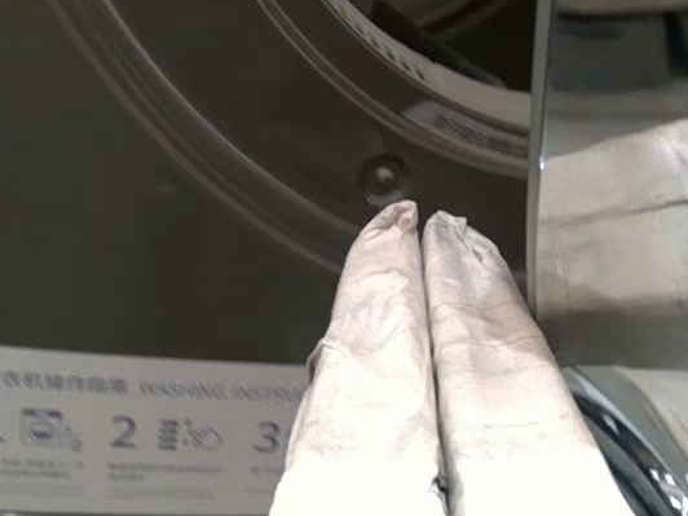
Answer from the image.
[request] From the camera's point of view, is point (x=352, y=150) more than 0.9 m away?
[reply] no
